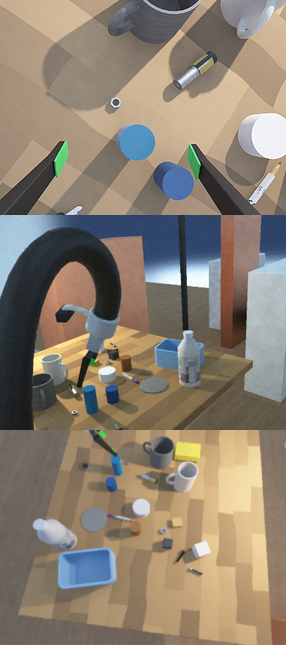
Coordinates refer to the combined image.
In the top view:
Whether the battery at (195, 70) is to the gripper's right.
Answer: Yes.
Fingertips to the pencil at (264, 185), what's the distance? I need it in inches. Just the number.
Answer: 9.4
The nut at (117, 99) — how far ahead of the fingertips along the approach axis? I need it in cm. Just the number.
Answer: 12.8
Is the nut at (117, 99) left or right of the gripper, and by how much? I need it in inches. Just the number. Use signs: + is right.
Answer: -0.6
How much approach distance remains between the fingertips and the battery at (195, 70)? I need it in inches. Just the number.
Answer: 5.7
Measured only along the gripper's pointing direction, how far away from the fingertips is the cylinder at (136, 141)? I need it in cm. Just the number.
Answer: 4.7
